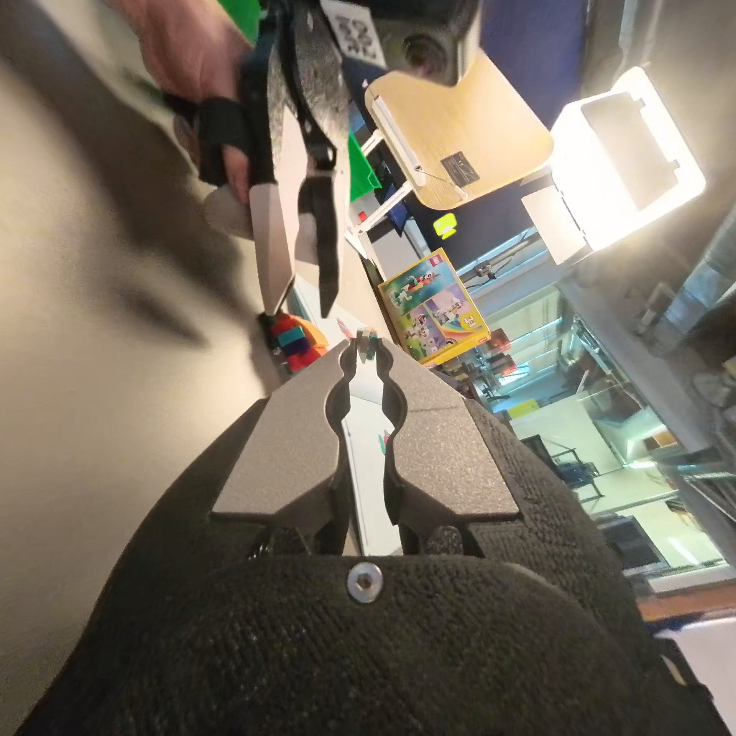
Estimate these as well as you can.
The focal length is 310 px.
Is the surface at [206, 435] less than 0.25 meters away from where the picture was taken?
A. No
B. Yes
B
Where along the depth axis is the surface at [469, 22], counting from the camera?
A. 0.081 meters
B. 0.142 meters
C. 0.248 meters
D. 0.046 meters
B
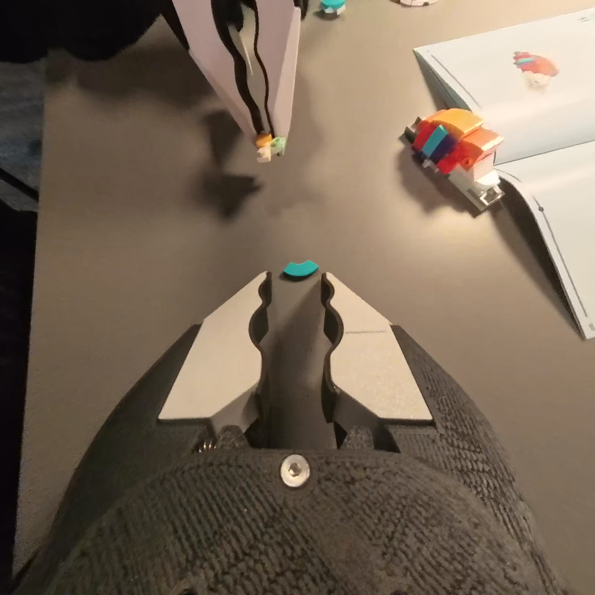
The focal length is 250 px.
Is the surface at [494, 69] less than 0.097 meters away from where the picture was taken?
A. No
B. Yes
A
Where along the depth axis is the surface at [279, 266], counting from the camera?
A. 0.160 meters
B. 0.337 meters
C. 0.076 meters
A
